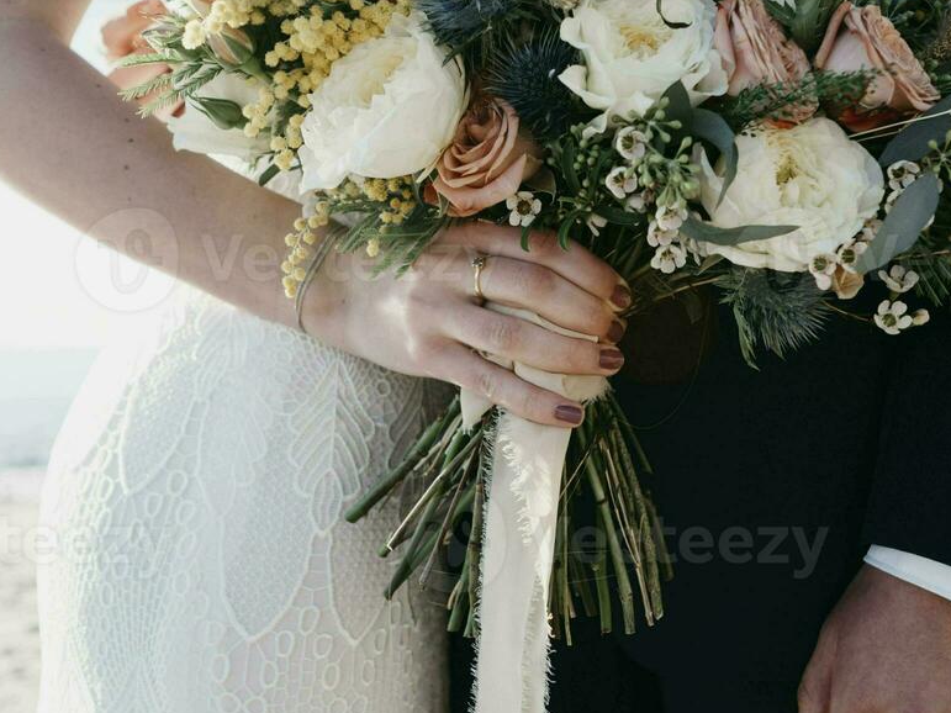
I'd like the distance from the camera to the bridal bouquet. [cm]
=> 46.6
dist the thin bracelet near (308, 278) to the bridal bouquet near (643, 93), in cm?
=> 19.7
